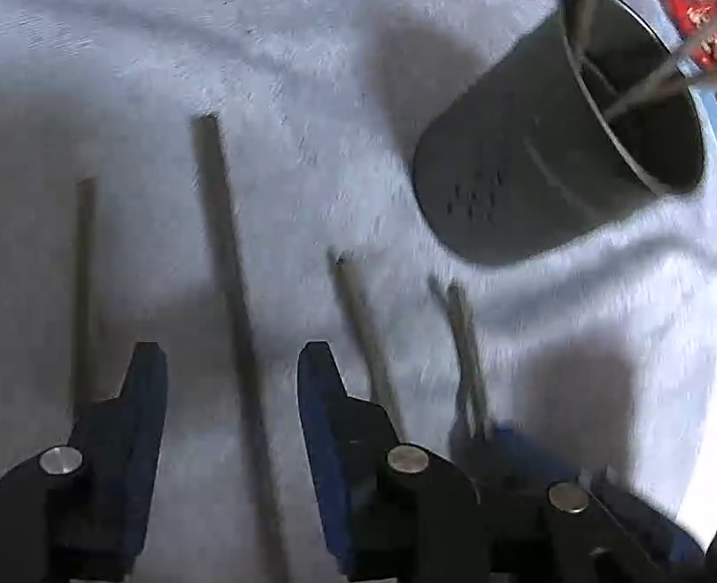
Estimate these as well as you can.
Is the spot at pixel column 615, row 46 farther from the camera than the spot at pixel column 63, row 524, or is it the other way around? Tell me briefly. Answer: The farther one is the spot at pixel column 615, row 46.
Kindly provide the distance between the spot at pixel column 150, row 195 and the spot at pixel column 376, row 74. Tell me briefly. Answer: Looks like 11.7 cm.
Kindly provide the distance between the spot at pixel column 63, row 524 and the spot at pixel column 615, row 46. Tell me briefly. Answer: 22.2 cm or so.
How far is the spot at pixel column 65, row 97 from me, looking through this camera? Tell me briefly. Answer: Close to 16.8 cm.
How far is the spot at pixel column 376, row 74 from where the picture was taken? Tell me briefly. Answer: Close to 23.1 cm.
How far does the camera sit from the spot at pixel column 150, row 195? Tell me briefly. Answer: Approximately 17.7 cm.
